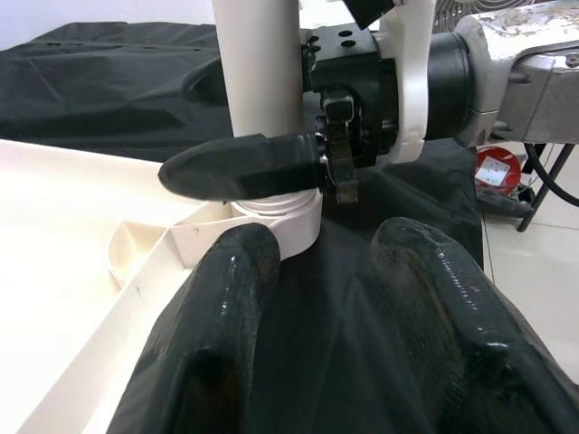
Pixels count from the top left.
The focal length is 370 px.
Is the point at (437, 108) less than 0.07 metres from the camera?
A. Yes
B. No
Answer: B
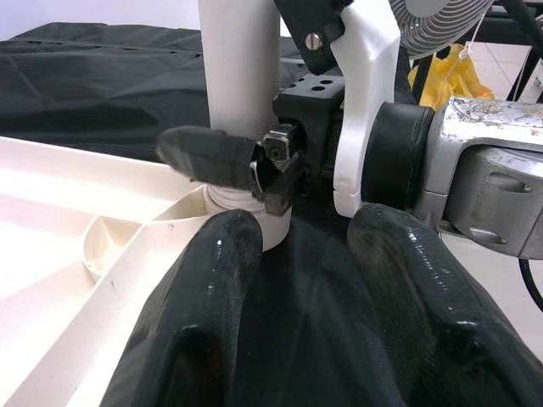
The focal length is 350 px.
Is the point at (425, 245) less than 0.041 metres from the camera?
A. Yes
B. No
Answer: B
